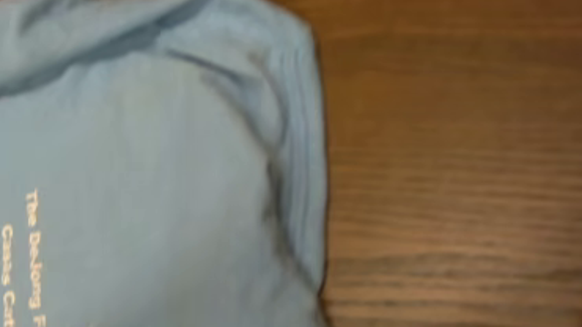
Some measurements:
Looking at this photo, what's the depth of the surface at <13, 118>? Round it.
About 12 in.
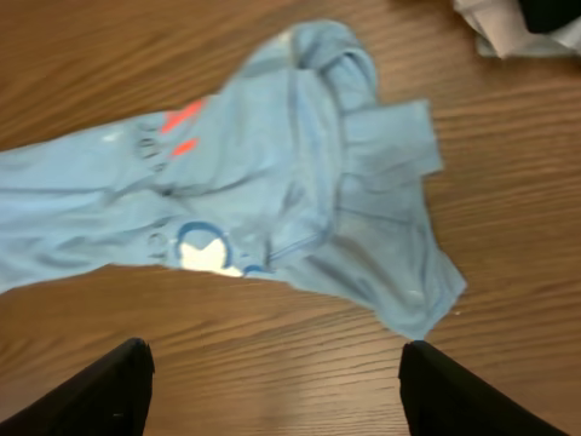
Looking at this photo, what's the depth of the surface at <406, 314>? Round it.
About 14 in.
